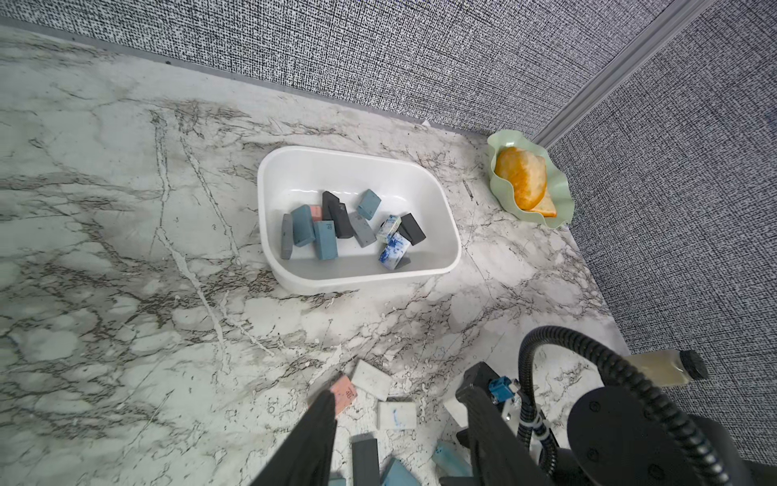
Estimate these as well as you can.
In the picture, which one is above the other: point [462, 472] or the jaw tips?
the jaw tips
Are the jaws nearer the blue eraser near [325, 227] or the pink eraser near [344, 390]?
the pink eraser
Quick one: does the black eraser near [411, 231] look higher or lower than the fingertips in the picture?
higher
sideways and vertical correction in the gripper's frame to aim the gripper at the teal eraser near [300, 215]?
left 11.5 cm and down 2.7 cm
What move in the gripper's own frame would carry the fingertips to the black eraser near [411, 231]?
right 2.2 cm, down 7.4 cm and forward 30.5 cm
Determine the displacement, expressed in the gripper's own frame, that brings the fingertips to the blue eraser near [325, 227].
left 8.5 cm, down 3.8 cm and forward 23.7 cm
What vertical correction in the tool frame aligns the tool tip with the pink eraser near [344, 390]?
down 16.0 cm
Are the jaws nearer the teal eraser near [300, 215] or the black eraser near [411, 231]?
the teal eraser
